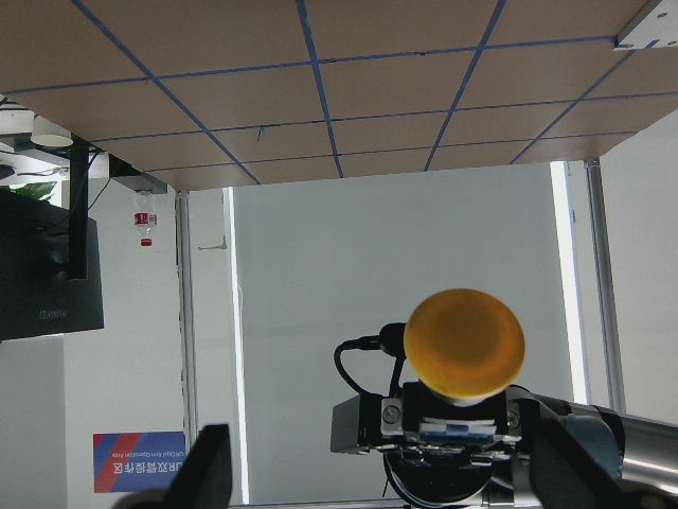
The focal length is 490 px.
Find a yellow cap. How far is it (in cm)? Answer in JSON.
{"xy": [464, 344], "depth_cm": 16.7}
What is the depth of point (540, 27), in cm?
65.6
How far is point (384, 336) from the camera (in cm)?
38.7
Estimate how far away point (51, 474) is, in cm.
260.6
